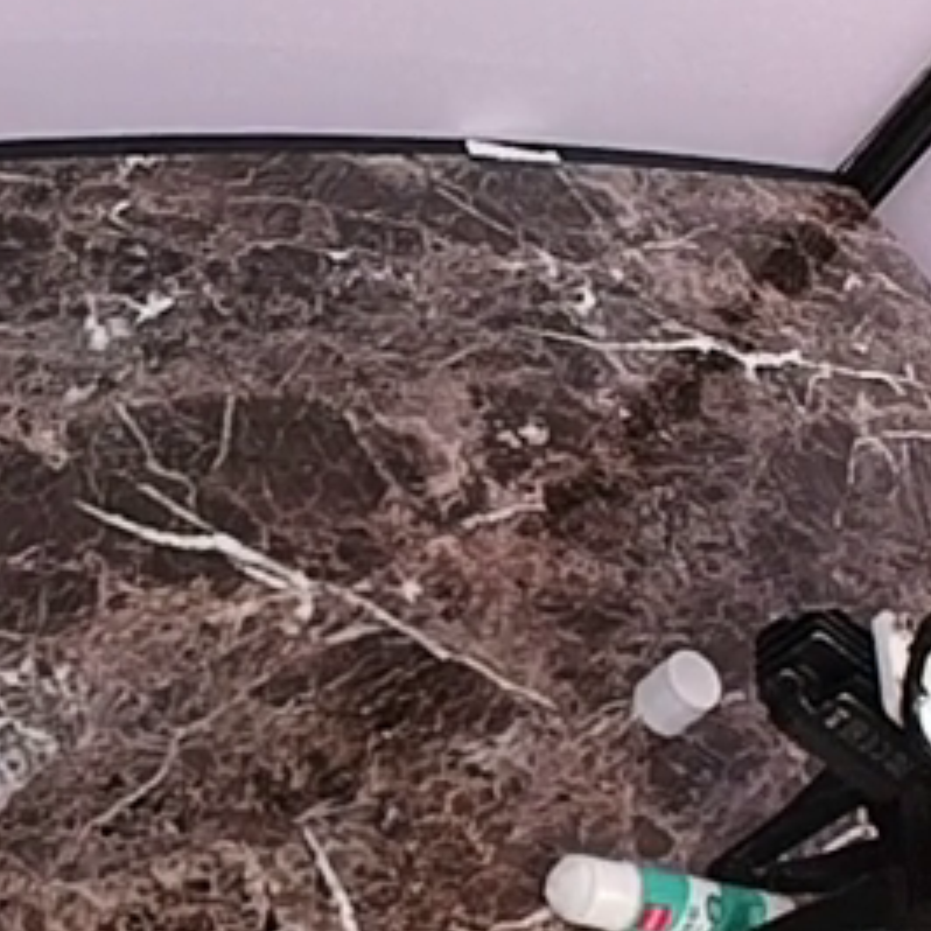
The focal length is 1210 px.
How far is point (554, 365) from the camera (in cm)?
50.5
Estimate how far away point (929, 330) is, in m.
0.696
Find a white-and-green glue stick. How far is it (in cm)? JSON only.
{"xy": [649, 904], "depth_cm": 35.0}
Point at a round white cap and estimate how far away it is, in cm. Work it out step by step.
Position in the image: (680, 687)
Opposite edges: (642, 723), (709, 667)
Size in pixels = sqrt((709 - 642)^2 + (723 - 667)^2) = 87 px
Physical size ≈ 3.1 cm
Depth = focal length * physical size / size in pixels = 1210 * 3.1 / 87 = 43.1 cm
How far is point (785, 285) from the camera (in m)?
0.636
